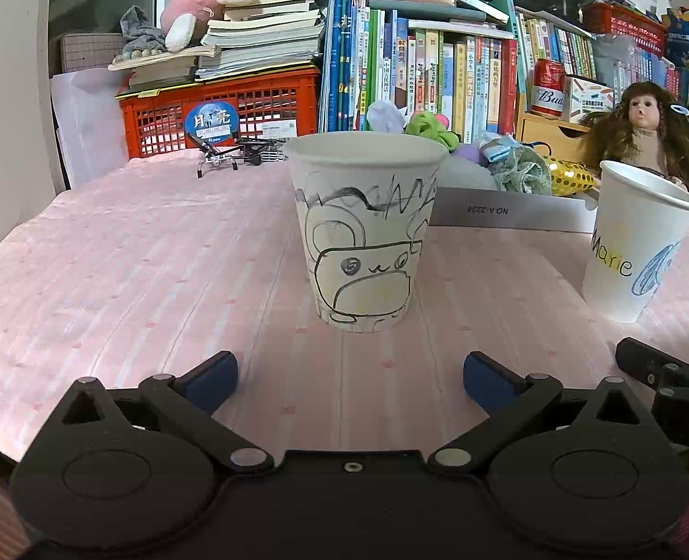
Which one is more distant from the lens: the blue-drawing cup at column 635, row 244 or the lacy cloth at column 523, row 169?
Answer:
the lacy cloth
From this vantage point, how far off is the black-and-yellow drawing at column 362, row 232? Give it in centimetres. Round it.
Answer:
15 cm
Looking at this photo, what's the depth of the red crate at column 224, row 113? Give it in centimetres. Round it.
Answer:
54 cm
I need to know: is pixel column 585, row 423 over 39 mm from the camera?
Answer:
yes
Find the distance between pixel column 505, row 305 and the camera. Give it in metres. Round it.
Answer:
0.20 m
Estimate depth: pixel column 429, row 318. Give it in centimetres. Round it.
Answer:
19 cm
